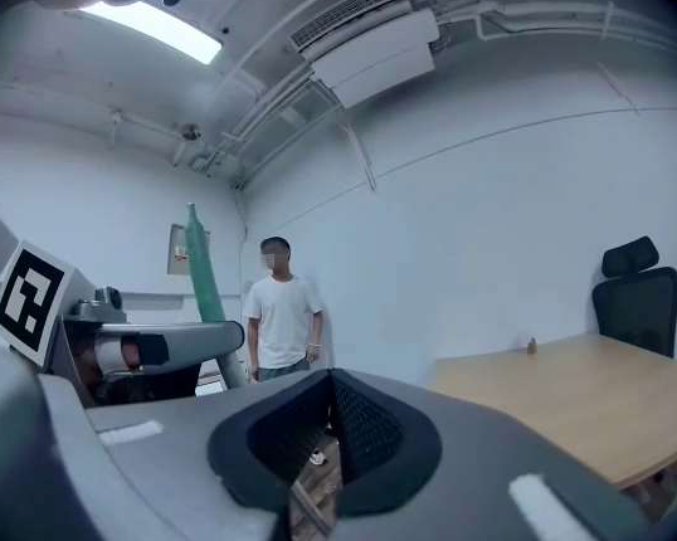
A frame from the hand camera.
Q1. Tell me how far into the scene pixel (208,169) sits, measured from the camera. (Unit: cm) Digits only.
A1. 193

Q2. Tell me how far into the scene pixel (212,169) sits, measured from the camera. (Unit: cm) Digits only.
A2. 196

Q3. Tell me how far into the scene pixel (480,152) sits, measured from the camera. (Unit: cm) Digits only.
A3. 100

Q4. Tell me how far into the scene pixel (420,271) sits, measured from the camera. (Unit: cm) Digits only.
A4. 118

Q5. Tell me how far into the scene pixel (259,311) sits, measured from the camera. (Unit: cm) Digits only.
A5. 125

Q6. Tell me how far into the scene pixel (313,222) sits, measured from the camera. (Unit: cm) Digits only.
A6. 170

